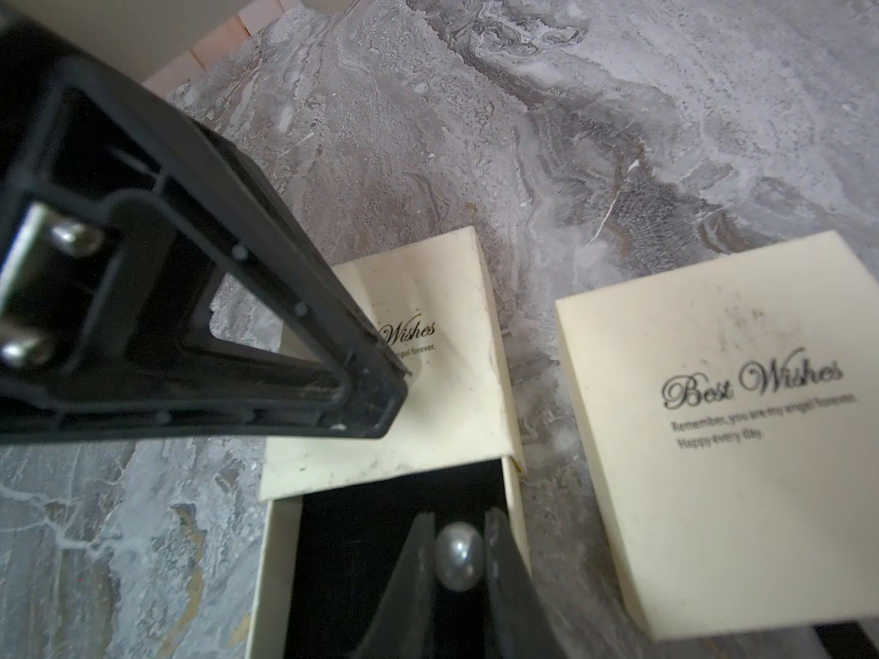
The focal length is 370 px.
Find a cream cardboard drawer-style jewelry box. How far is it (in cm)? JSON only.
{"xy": [441, 353], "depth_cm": 11.7}
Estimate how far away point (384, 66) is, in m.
0.283
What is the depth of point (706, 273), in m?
0.106
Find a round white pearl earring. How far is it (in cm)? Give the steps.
Pixel: (457, 556)
Opposite edges: (434, 558), (484, 556)
Apparent size = sqrt((484 - 434)**2 + (558 - 556)**2) = 50 px
True size ~ 1.0 cm
Depth = focal length * true size / apparent size = 370 * 1.0 / 50 = 7.4 cm
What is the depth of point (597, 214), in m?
0.169
